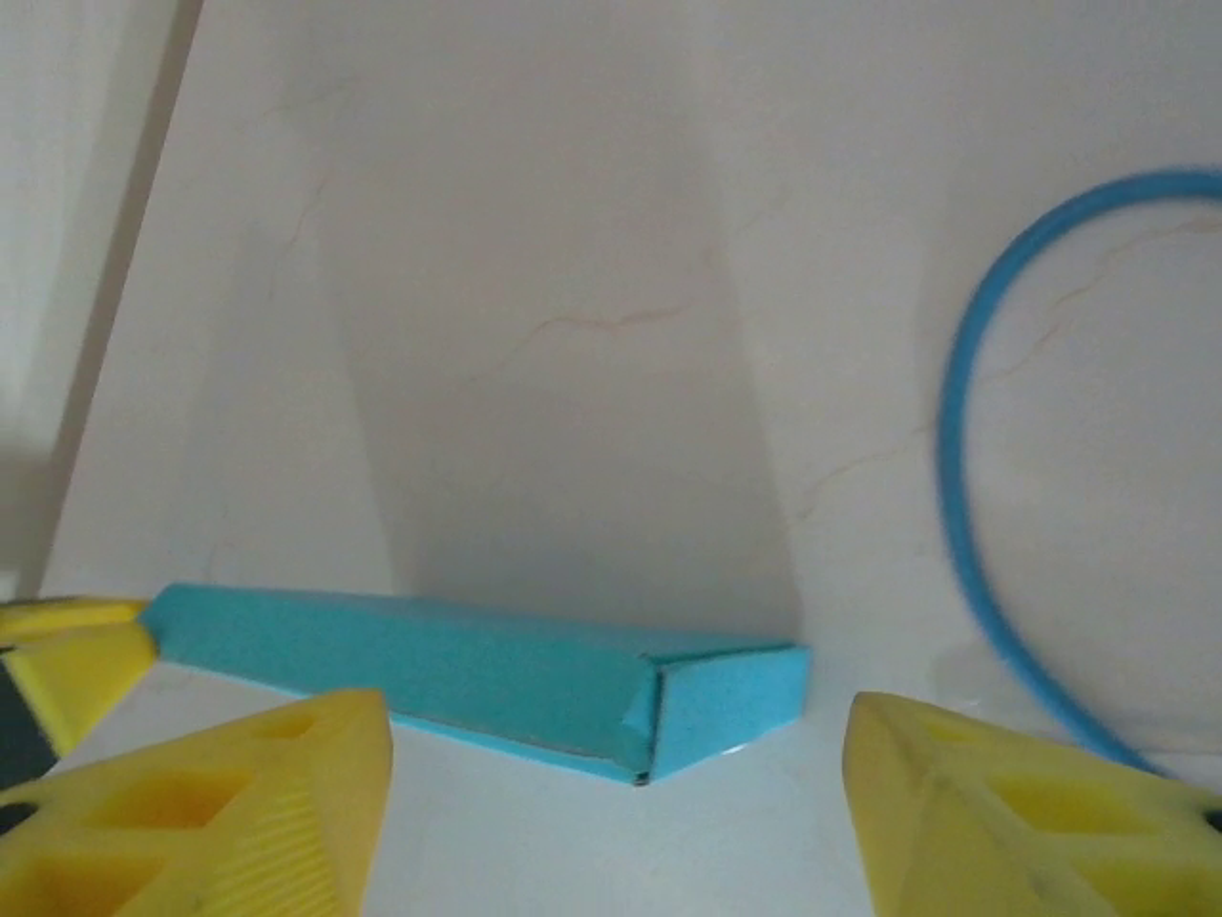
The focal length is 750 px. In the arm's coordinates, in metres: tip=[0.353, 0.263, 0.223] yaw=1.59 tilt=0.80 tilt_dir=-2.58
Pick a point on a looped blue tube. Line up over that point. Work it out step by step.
Looped blue tube: at (1177, 182)
Going straight down, the gripper lands at: (881, 651)
Error right in the image ≈ 0.104 m
Error up in the image ≈ 0.153 m
Image right, in the arm's axes = (cos(yaw), sin(yaw)) = (cos(1.59), sin(1.59)) = (-0.019, 1.000)
Image up, in the arm's axes = (-sin(yaw), cos(yaw)) = (-1.000, -0.019)
Move = error right × image right + error up × image up = 0.104 × (-0.019, 1.000) + 0.153 × (-1.000, -0.019) = (-0.155, 0.101) m
New position = tip + move = (0.353, 0.263) + (-0.155, 0.101) = (0.198, 0.364) m
Length of the move = √((-0.155)² + 0.101²) = 0.185 m
Lined up before the move (within 0.02 m)? 0.185 ≥ 0.02, so no
